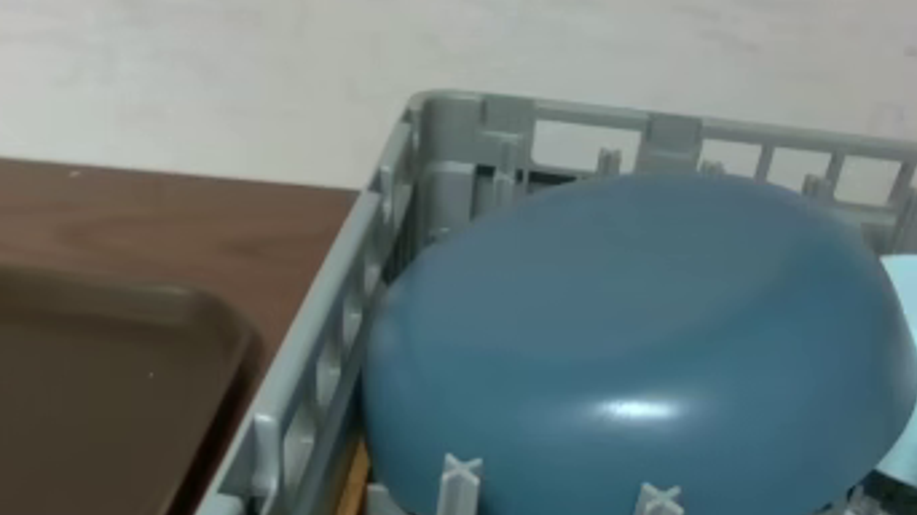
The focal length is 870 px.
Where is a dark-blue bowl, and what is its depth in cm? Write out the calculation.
Position in the image: (642, 333)
Edges: (365, 400), (911, 332)
Apparent size = √((911 - 365)² + (400 - 332)²) = 550 px
True size ≈ 17.8 cm
Distance from the camera = focal length · true size / apparent size = 870 · 17.8 / 550 = 28.2 cm
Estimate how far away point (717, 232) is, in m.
0.30
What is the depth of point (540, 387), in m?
0.25
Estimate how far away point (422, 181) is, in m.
0.50
